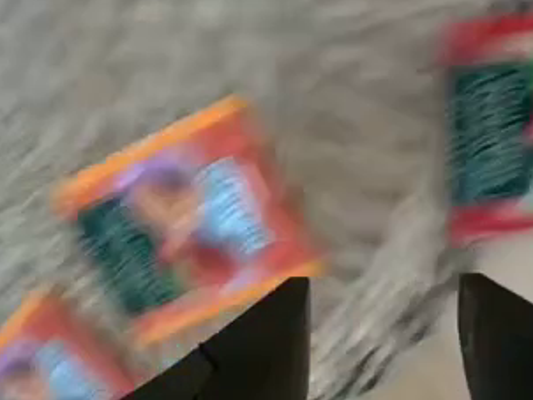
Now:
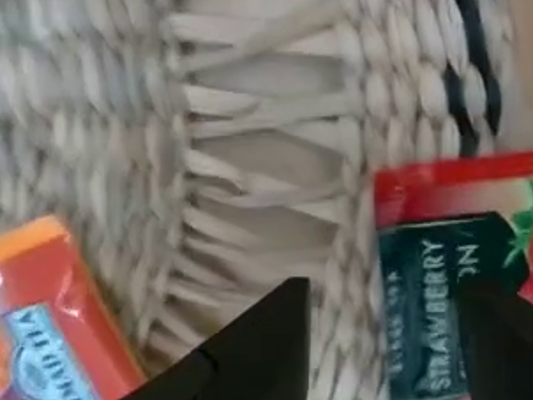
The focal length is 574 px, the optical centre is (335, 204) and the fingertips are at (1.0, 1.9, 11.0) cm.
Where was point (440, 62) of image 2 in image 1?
out of view
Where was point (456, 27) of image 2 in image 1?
out of view
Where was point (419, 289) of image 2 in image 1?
[478, 107]
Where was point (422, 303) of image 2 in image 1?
[481, 118]
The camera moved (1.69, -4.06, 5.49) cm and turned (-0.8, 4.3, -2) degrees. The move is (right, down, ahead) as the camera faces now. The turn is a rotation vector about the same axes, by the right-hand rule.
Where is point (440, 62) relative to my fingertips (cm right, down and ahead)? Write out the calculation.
Match in image 1: out of view, so can't triangulate
Depth by eye ≈ 10.9 cm
Right of the camera = (x − centre x) × depth / focal length = (440 − 335) × 10.9 / 574 = 2.0 cm
Down from the camera = (y − centre y) × depth / focal length = (62 − 204) × 10.9 / 574 = -2.7 cm
From the fingertips = (right, down, depth) − fingertips = (2.0, -2.7, 10.9) − (1.0, 1.9, 11.0) = (1.0, -4.6, -0.1) cm
Between the fingers? no
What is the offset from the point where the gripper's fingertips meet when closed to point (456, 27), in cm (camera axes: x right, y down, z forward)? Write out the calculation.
Match in image 1: out of view, so can't triangulate
Depth by eye ≈ 10.7 cm
Right of the camera = (x − centre x) × depth / focal length = (456 − 335) × 10.7 / 574 = 2.3 cm
Down from the camera = (y − centre y) × depth / focal length = (27 − 204) × 10.7 / 574 = -3.3 cm
From the fingertips = (right, down, depth) − fingertips = (2.3, -3.3, 10.7) − (1.0, 1.9, 11.0) = (1.3, -5.2, -0.3) cm
Between the fingers? no
